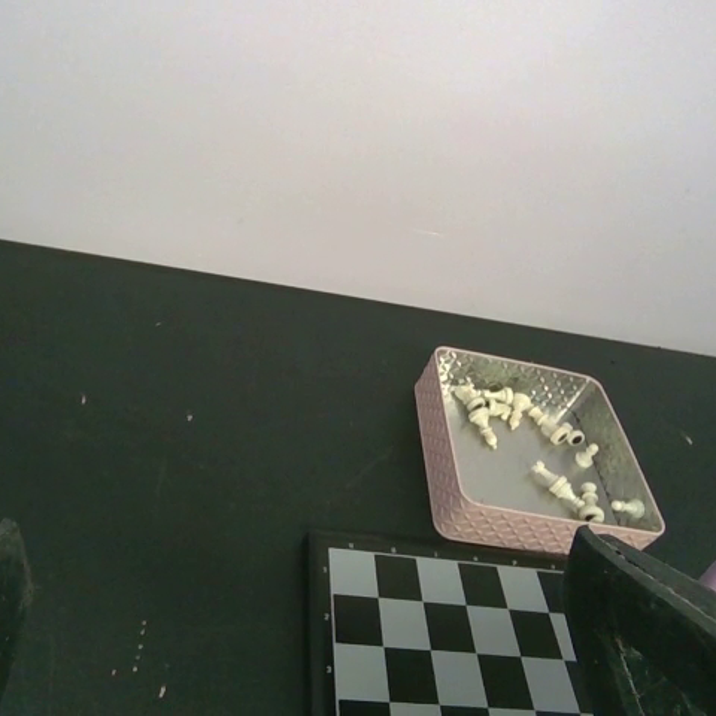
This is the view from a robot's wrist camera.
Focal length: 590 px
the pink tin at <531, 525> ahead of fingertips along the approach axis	268 millimeters
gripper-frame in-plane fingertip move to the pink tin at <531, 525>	right by 172 millimeters and down by 225 millimeters
